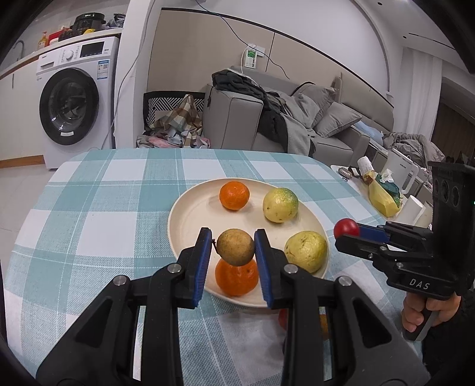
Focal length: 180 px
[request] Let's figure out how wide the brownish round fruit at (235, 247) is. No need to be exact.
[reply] about 3 centimetres
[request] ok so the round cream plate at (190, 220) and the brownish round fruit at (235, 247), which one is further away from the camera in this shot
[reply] the round cream plate
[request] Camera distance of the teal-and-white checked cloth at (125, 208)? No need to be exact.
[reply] about 22 centimetres
